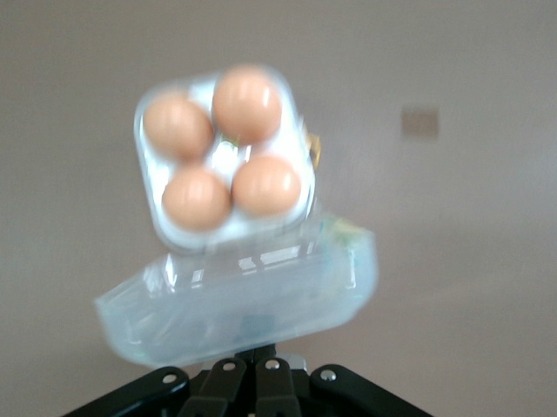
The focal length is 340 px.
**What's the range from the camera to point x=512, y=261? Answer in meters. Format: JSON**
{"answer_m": 0.245}

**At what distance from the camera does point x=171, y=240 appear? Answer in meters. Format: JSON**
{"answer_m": 0.214}

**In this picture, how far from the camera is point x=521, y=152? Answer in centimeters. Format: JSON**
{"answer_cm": 25.3}

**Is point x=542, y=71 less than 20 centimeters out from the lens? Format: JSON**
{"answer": false}

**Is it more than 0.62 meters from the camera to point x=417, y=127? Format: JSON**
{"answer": false}

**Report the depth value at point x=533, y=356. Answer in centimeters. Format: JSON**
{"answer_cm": 23.9}

